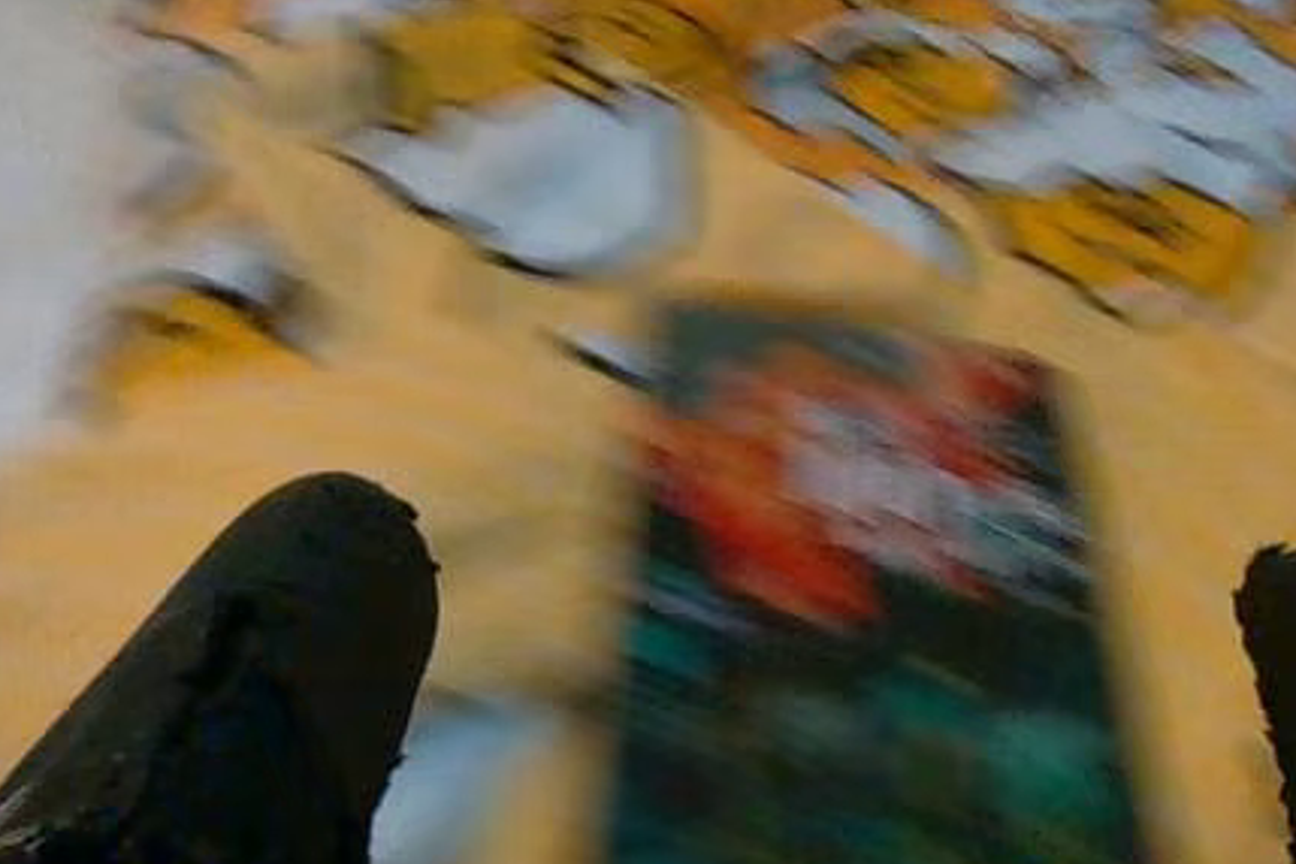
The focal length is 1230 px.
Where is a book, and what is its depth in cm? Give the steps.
Pixel: (871, 756)
Endpoints: (633, 614), (1103, 646)
Size in the image = sqrt((1103 - 633)**2 + (646 - 614)**2) = 471 px
Actual size ~ 12.2 cm
Distance from the camera = focal length * actual size / size in the image = 1230 * 12.2 / 471 = 31.9 cm
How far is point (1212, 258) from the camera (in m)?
0.50
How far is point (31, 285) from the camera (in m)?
0.49
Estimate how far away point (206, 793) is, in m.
0.07
